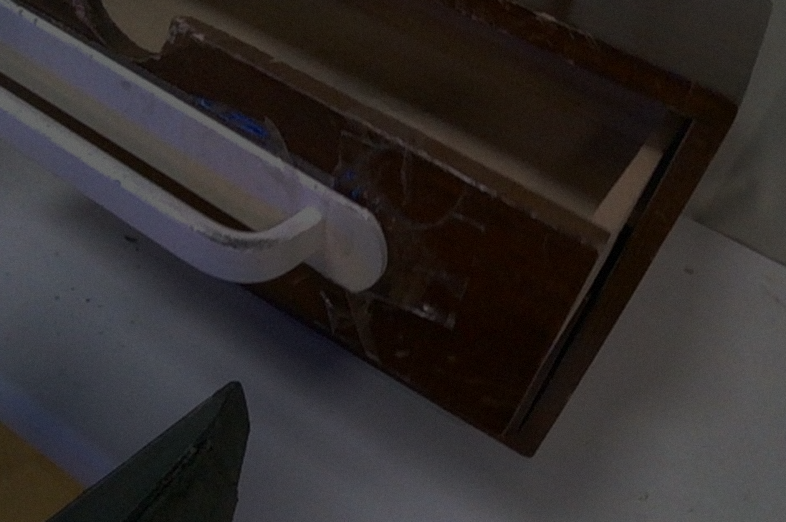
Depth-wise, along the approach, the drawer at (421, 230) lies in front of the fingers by 3.3 in.
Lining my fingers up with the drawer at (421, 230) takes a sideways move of 0.7 in left.
